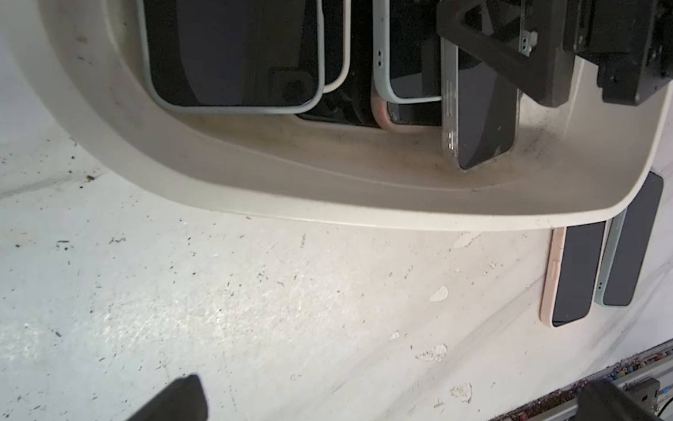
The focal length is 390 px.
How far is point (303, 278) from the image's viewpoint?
0.25 meters

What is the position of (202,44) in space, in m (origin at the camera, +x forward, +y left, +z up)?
(0.175, 0.056, 0.068)

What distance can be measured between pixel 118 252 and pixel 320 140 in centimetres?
10.9

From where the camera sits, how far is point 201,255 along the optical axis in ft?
0.72

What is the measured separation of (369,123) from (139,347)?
0.16 meters

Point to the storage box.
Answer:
(330, 186)

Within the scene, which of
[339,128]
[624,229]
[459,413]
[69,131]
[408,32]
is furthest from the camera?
[624,229]

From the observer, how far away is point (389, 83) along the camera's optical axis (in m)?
0.20

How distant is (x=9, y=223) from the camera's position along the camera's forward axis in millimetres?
185

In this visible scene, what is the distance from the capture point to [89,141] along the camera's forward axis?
4.72 inches

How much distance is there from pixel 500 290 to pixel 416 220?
0.648 feet

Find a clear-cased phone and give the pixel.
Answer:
(482, 125)

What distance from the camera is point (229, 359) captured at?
238 millimetres

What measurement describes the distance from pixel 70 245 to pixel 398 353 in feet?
0.68

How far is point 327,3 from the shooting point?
0.592 ft

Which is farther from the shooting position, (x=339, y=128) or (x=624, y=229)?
(x=624, y=229)

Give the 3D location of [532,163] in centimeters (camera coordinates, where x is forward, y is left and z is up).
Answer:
(29.8, -16.1, 3.6)

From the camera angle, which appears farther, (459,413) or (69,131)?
(459,413)

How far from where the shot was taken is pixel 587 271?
0.36 metres
